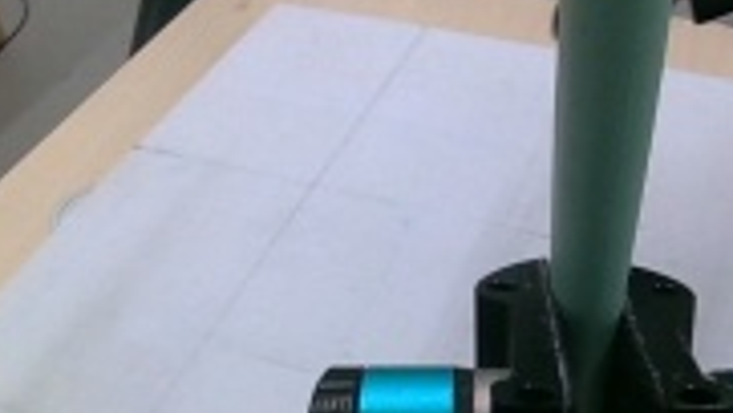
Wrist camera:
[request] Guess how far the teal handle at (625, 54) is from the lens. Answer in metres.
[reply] 0.080 m
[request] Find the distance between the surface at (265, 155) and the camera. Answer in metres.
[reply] 0.589 m
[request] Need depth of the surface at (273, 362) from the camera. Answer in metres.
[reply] 0.462 m
